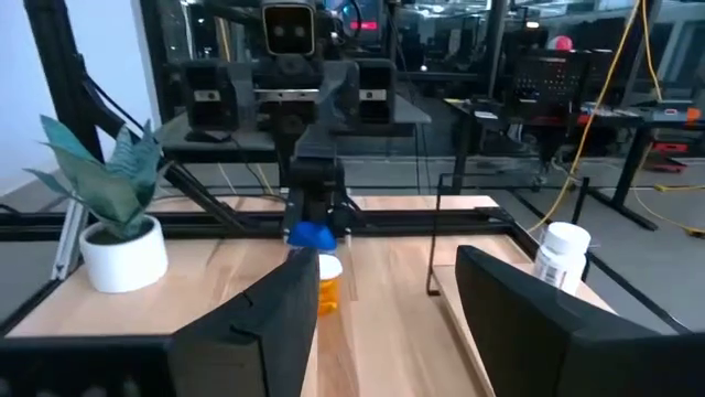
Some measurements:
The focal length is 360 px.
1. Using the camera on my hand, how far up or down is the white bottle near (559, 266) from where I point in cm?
down by 15.8
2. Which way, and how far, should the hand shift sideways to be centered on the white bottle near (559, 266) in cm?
right by 21.5
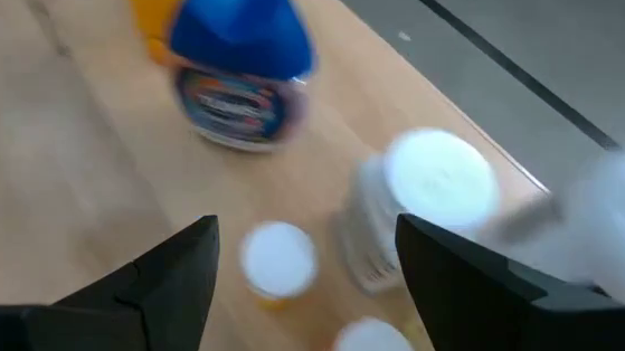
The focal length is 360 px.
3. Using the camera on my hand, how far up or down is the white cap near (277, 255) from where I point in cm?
down by 1.9
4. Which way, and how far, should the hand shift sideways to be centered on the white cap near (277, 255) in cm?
left by 1.1
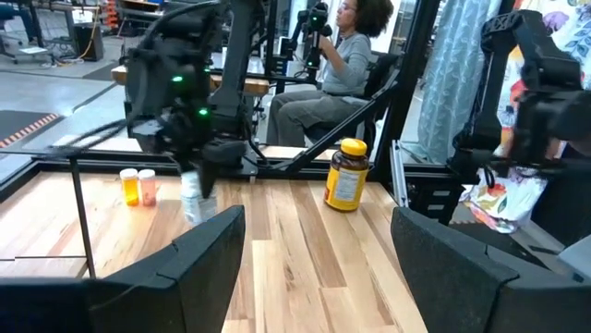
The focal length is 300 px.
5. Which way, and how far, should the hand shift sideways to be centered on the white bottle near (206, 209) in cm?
left by 14.6
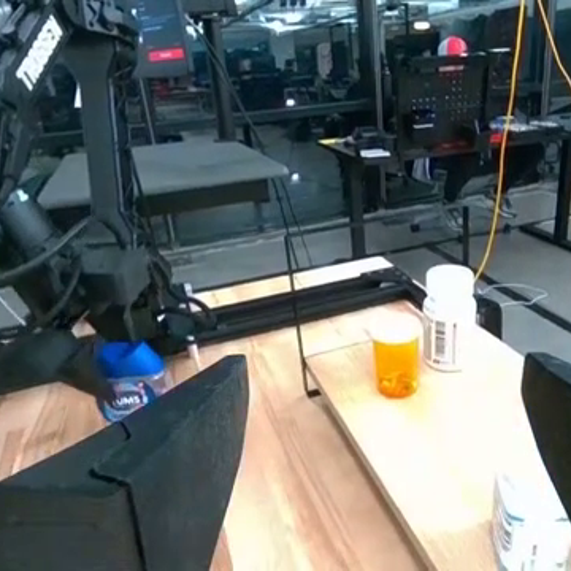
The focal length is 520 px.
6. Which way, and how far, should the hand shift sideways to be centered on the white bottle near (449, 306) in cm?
right by 8.5
